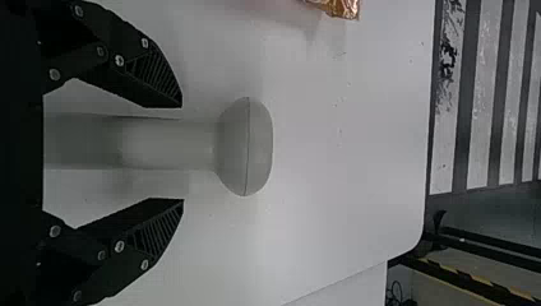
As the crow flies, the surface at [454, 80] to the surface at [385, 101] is 2353 millimetres.
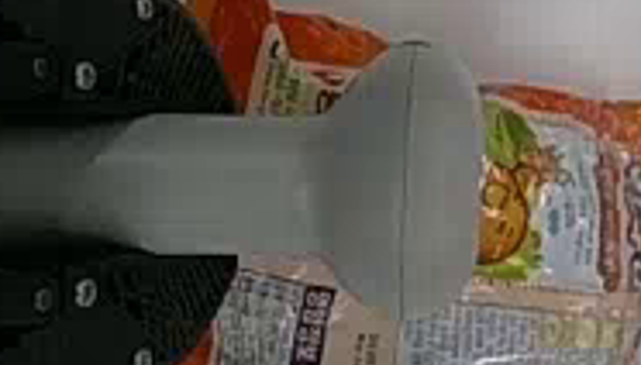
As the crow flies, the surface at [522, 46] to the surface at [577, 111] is 57 millimetres.
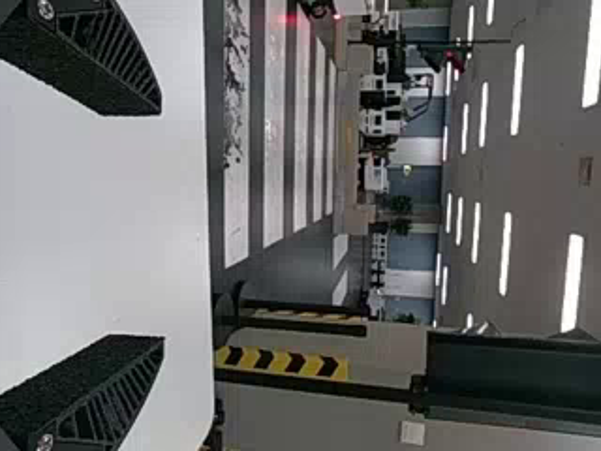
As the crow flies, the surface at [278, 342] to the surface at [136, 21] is 2315 millimetres.
